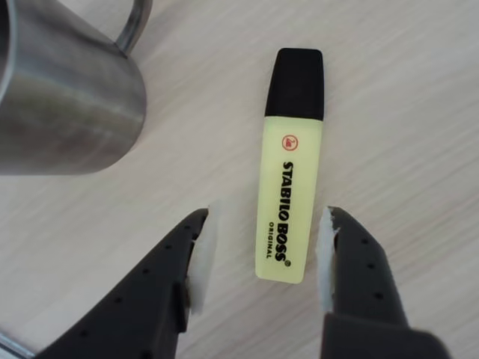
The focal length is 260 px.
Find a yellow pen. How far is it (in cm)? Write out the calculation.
Position in the image: (295, 106)
Opposite edges: (261, 162), (317, 167)
Size in the image = √((317 − 261)² + (167 − 162)²) = 56 px
Real size ≈ 2.8 cm
Depth = focal length × real size ÷ size in the image = 260 × 2.8 ÷ 56 = 13.0 cm
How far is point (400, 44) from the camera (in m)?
0.130
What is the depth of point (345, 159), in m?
0.142
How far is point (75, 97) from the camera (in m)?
0.105
